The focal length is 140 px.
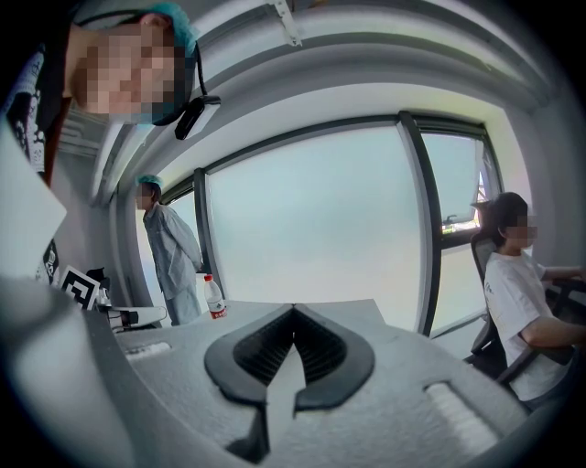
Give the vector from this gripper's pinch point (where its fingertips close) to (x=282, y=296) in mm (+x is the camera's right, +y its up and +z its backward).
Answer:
(-87, -418, -911)

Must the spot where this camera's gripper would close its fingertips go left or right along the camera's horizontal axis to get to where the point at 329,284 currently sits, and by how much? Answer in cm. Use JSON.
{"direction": "right", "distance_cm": 24.8}

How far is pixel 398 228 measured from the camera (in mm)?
783

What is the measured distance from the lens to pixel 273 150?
3.097 ft

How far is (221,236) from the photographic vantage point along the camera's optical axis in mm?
1113

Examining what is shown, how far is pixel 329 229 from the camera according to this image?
0.90 m

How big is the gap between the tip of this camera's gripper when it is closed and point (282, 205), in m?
0.90

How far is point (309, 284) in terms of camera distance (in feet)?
3.14

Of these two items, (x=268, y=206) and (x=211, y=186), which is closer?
(x=268, y=206)

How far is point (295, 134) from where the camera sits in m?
0.82

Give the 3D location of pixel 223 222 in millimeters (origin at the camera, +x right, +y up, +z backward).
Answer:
(-599, 113, -1095)

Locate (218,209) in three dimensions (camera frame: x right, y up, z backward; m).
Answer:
(-0.660, 0.227, -1.101)

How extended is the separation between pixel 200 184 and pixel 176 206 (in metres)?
0.47

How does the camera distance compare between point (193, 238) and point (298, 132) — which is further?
point (193, 238)

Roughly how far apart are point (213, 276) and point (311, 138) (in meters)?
1.34

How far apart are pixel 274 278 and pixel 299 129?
1092 millimetres

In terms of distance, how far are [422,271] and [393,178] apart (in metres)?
0.66

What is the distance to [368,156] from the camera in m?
0.79

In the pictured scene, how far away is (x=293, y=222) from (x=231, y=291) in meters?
0.84

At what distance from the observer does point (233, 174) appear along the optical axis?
40.98 inches

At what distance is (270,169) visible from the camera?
960 millimetres

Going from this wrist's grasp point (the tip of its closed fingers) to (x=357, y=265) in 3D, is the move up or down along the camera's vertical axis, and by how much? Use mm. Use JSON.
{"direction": "down", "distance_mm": 145}

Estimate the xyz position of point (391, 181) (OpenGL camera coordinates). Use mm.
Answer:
(635, 359, -769)

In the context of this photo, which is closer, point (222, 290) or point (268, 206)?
point (268, 206)

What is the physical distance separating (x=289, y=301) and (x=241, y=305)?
0.46 m
